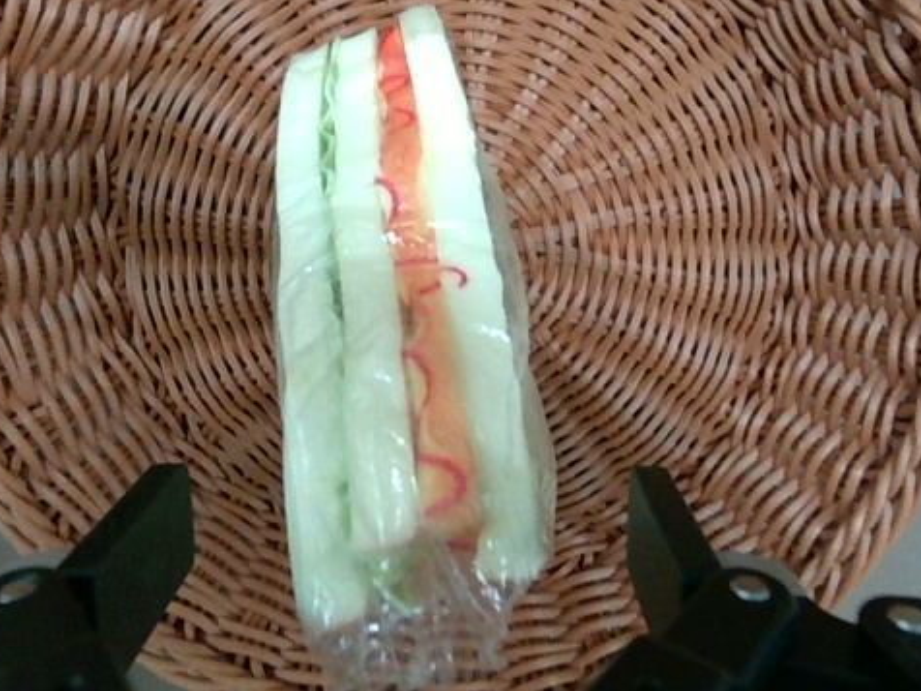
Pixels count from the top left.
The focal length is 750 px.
Query: Going 0.2 metres along the direction the fingers point: short of the basket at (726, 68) still?
Result: no
Query: From the wrist camera, does the basket show up left or right of the gripper?
Result: right
Query: Which way, up or down in the wrist camera picture, should the jaws move so they point straight at the basket?
Result: up
